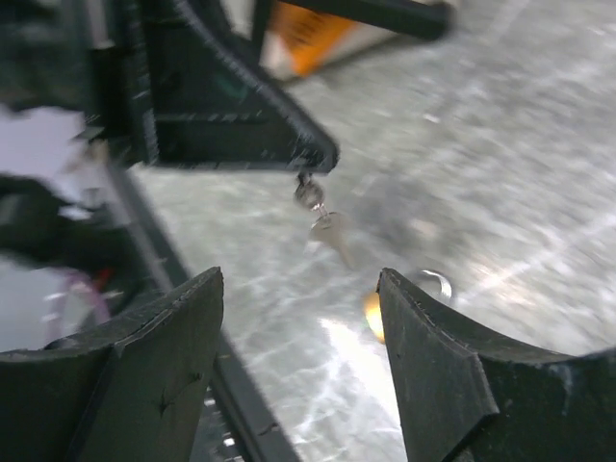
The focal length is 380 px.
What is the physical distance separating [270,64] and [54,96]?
27.5cm

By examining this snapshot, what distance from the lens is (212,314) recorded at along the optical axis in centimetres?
13.0

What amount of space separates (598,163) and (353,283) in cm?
17.7

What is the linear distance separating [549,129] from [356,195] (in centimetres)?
14.5

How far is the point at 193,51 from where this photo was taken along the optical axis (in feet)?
0.514

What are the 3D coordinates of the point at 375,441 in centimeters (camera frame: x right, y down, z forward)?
(3.9, 13.4, 23.8)

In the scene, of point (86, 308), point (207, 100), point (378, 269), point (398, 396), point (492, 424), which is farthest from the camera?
point (86, 308)

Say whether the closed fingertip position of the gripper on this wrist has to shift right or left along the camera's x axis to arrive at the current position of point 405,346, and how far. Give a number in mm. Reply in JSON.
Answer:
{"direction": "right", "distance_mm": 31}

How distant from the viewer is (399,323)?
0.114m

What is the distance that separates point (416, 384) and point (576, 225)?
18.8 centimetres

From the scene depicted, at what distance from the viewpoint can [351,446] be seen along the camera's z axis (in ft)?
0.801

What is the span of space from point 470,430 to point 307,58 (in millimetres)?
360

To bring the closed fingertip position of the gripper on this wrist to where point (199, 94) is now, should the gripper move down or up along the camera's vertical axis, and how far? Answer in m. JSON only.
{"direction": "up", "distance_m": 0.077}

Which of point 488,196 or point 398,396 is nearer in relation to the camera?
point 398,396

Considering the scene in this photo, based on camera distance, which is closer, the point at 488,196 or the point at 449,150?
the point at 488,196

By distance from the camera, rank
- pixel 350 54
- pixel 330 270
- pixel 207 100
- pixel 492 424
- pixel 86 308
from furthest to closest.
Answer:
pixel 86 308 → pixel 350 54 → pixel 330 270 → pixel 207 100 → pixel 492 424

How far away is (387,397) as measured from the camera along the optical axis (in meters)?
0.244

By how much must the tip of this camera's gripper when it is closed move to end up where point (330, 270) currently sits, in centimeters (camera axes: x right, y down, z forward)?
(1.8, 1.5, 15.5)

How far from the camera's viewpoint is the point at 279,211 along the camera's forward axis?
36.0cm

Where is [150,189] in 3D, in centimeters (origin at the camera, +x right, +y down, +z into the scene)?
(-22.0, -5.3, 50.6)

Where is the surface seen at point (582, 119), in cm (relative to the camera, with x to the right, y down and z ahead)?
(17.5, -7.1, 24.5)

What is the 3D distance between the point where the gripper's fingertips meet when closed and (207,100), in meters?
0.086

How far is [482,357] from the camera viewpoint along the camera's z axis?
0.064 meters

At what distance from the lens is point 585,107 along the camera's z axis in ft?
0.811

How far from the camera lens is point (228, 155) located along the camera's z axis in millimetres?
173

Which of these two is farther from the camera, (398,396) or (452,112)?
(452,112)

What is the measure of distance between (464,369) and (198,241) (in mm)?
375
